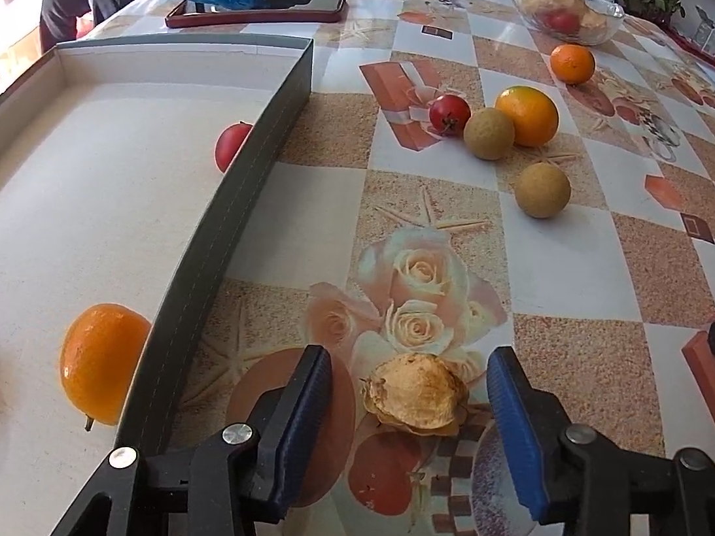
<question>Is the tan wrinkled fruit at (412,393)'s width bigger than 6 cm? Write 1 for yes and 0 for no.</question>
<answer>0</answer>
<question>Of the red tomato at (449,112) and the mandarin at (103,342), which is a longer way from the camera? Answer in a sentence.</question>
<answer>I think the red tomato.</answer>
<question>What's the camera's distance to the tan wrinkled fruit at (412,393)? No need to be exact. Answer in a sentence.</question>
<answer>It's roughly 10 cm from the lens.</answer>
